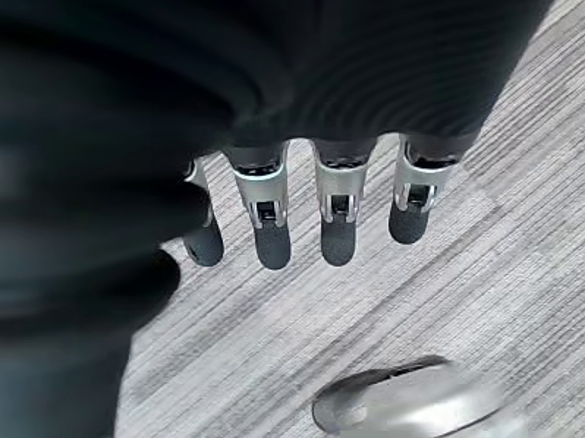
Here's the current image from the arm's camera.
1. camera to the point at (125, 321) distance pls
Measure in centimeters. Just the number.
7.1
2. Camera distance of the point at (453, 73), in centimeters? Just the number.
8.1
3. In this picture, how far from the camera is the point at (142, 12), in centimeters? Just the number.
5.6
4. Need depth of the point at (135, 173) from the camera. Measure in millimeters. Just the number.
68
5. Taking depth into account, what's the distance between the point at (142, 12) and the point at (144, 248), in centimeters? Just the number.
3.2
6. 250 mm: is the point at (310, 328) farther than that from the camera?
Yes.
